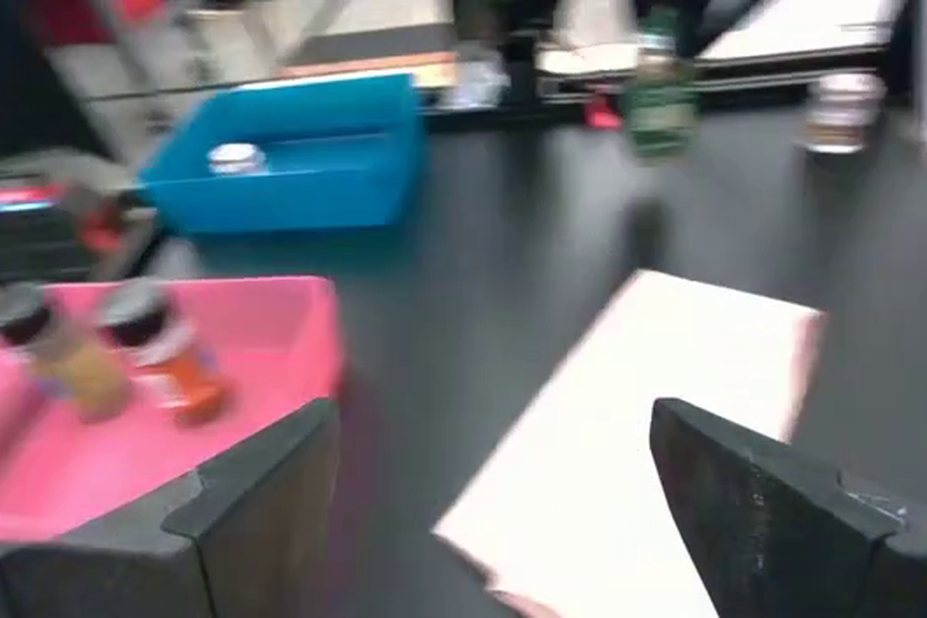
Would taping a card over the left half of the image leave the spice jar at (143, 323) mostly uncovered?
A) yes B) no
B

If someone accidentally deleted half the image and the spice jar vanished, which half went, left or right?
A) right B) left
B

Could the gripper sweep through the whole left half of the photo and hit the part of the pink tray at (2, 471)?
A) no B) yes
B

